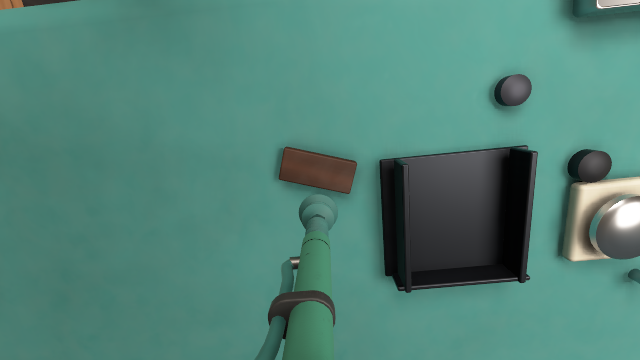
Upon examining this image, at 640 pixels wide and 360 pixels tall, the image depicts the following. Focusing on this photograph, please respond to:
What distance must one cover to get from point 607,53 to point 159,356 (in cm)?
87.0

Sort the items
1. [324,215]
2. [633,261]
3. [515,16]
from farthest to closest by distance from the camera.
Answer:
[633,261], [515,16], [324,215]

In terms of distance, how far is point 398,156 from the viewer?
417 mm

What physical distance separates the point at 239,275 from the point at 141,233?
0.17 meters

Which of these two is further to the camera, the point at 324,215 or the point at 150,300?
the point at 150,300

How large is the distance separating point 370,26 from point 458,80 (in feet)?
0.48

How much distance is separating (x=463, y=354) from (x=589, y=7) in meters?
0.57

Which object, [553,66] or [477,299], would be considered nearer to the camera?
[553,66]

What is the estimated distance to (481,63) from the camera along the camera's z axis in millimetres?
384

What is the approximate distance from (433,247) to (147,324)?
519mm

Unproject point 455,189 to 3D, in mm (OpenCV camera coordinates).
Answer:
(208, 15, 422)

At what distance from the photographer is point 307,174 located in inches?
15.99

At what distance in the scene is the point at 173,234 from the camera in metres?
0.45

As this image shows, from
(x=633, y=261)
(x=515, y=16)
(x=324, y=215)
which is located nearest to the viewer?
(x=324, y=215)

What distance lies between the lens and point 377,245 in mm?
454

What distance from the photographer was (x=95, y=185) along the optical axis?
430mm

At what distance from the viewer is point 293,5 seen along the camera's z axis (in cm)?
36.7

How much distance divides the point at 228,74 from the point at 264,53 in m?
0.06

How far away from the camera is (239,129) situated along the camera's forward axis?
40.8cm

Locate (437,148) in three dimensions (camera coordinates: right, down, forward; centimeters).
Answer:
(17.7, -4.7, 41.4)

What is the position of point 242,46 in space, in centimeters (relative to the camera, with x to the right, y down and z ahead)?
(-10.7, -18.5, 38.0)

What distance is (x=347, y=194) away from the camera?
17.03 inches
